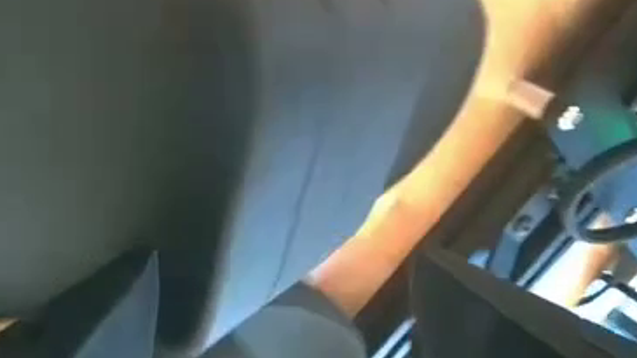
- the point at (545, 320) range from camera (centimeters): 7
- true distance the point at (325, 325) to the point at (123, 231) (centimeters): 13
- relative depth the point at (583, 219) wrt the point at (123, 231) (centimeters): 15
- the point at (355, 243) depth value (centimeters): 24
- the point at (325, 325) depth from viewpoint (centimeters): 23
